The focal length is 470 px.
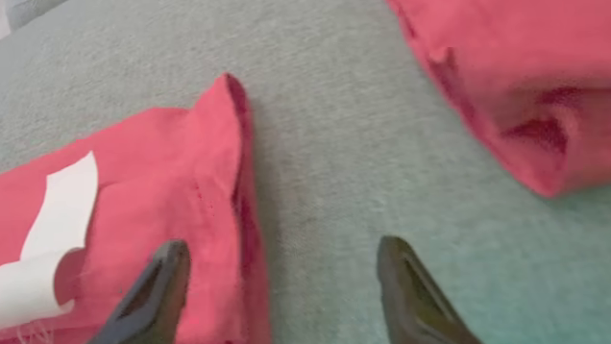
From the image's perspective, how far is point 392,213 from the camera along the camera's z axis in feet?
0.43

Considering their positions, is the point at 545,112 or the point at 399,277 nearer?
the point at 399,277

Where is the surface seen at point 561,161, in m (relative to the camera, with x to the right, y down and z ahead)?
(0.061, -0.002, 0.117)

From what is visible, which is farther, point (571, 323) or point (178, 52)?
point (178, 52)

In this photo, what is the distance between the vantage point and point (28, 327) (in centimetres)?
12.8

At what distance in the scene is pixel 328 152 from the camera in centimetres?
14.9

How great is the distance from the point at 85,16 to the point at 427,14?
22.1 centimetres

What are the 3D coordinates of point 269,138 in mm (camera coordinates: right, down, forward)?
(-12, -11, 160)

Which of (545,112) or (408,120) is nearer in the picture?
(545,112)

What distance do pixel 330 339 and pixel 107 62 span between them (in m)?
0.18

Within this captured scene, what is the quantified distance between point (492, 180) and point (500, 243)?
0.059 ft

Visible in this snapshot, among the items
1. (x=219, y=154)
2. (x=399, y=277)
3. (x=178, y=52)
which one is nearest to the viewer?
(x=399, y=277)

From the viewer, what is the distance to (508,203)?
0.12 m

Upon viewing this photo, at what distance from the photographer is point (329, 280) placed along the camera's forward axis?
0.12 meters

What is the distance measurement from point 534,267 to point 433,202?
0.095 feet

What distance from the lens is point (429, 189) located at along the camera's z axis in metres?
0.13

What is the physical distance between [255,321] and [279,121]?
0.07 metres

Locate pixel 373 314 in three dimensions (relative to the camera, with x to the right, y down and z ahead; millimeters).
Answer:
(17, 36, 117)

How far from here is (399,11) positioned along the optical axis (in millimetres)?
168

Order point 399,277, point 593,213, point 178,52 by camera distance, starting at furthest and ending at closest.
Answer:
point 178,52
point 593,213
point 399,277

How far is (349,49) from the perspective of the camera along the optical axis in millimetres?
172

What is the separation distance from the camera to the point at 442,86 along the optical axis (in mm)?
139

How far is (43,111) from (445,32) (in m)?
0.19
